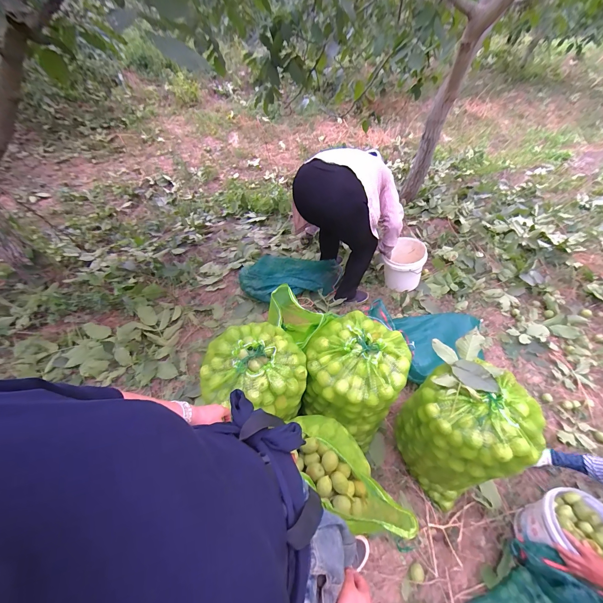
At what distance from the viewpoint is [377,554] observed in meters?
1.101

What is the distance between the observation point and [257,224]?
277.4 centimetres

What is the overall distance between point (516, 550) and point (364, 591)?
98.4 cm

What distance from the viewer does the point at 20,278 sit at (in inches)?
82.84

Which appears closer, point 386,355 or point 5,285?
point 386,355

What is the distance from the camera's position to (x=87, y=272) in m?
2.192

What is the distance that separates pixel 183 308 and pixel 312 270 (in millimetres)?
834

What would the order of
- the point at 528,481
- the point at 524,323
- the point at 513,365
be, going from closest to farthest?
the point at 528,481 → the point at 513,365 → the point at 524,323

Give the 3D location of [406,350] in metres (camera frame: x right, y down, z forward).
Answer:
(0.350, 0.163, 0.957)

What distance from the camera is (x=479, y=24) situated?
5.601 ft

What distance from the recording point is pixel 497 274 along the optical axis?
2054mm

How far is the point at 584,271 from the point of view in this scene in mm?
2110

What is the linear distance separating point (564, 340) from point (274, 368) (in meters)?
1.872

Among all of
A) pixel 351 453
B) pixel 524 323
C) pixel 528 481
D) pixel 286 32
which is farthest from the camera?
pixel 286 32

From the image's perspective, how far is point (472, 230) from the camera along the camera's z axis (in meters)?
2.317

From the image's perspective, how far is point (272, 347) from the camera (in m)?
0.936

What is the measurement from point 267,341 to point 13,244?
2.068m

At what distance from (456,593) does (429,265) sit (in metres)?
1.703

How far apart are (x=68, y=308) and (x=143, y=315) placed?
19.22 inches

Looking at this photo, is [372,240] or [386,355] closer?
[386,355]

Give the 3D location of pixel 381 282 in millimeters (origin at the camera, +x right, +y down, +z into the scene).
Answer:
(560, -132, 2026)

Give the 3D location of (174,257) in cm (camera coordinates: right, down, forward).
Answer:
(-100.7, -35.3, 228.9)
